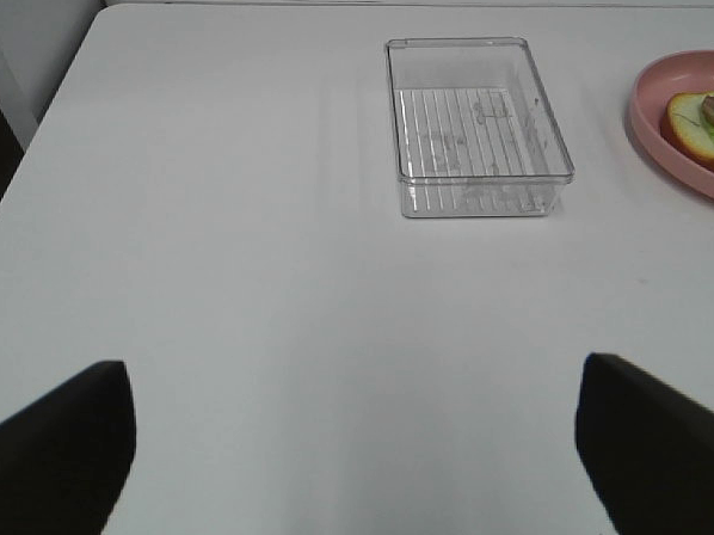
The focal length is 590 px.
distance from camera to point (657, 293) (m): 0.435
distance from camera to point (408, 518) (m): 0.338
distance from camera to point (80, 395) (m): 0.100
